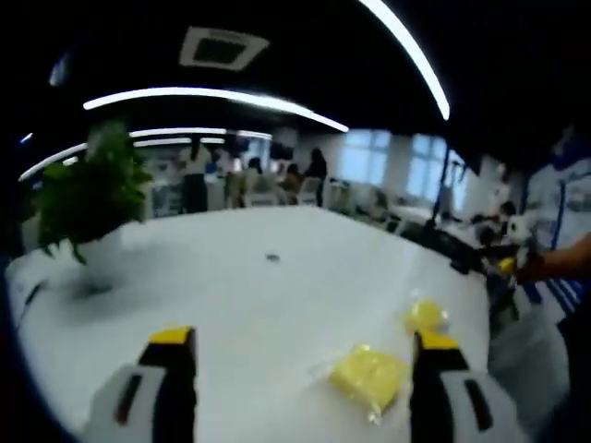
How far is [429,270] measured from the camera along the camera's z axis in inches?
22.71

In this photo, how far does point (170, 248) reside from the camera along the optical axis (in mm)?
486

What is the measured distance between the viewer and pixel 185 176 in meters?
2.130

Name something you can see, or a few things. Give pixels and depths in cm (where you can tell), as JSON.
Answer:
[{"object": "plant", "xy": [88, 198]}, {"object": "round block", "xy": [425, 316], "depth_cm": 29.6}, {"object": "square block", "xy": [367, 379], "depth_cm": 17.8}]

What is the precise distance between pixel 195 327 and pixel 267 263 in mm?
272

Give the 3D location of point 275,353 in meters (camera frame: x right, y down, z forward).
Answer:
(-0.043, 0.168, 0.249)

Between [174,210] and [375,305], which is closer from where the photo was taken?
[375,305]

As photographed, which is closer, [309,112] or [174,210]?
[174,210]

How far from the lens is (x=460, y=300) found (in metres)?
0.406

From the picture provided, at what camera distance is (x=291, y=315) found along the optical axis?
33.4 cm

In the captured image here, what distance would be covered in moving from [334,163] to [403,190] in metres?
2.124

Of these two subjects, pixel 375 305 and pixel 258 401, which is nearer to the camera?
pixel 258 401

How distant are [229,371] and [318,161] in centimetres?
364.9

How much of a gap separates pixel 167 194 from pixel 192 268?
8.951 feet

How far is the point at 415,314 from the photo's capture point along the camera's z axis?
11.90 inches

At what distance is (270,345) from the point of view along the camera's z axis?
0.262m

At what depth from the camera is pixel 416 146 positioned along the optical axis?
3.603 m

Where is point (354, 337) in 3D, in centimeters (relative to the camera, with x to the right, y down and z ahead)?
(8.5, 16.7, 29.6)
